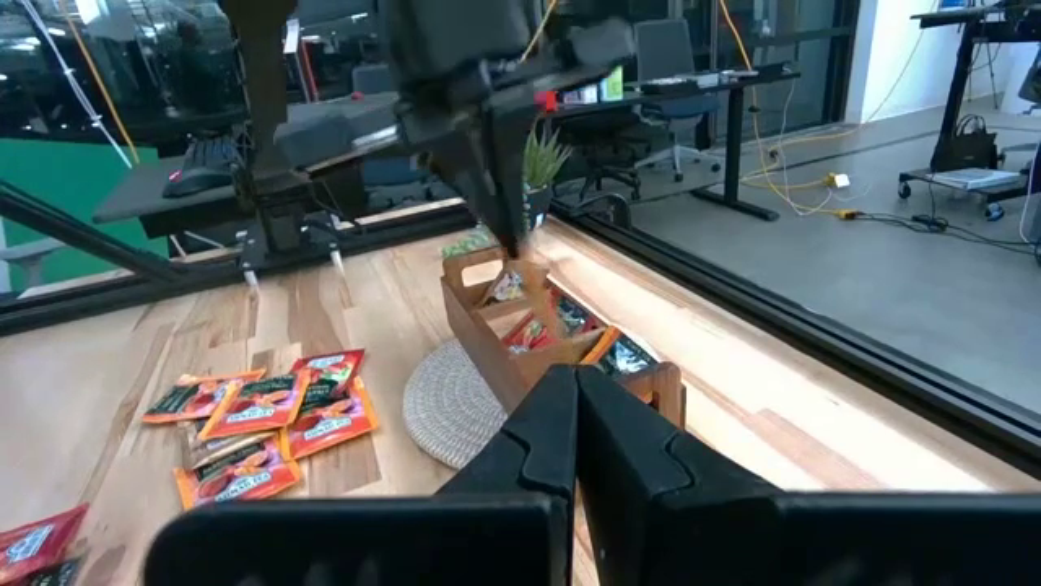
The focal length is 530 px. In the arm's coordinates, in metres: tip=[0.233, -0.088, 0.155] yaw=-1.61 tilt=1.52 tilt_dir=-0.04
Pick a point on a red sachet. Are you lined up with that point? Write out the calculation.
Red sachet: pixel (34, 544)
Where the gripper would land, going straight down: below the picture
Gap right in the picture ≈ -0.322 m
Gap up in the picture ≈ 0.128 m
Picture right, in the arm's axes = (cos(yaw), sin(yaw)) = (cos(-1.61), sin(-1.61)) = (-0.039, -0.999)
Picture up, in the arm's axes = (-sin(yaw), cos(yaw)) = (0.999, -0.039)
Move = gap right · picture right + gap up · picture up = -0.322 · (-0.039, -0.999) + 0.128 · (0.999, -0.039) = (0.140, 0.317) m
Goal = tip + move = (0.233, -0.088) + (0.140, 0.317) = (0.373, 0.229) m
Distance to move = √(0.140² + 0.317²) = 0.347 m
Lined up (within 0.02 m)? 0.347 ≥ 0.02, so no
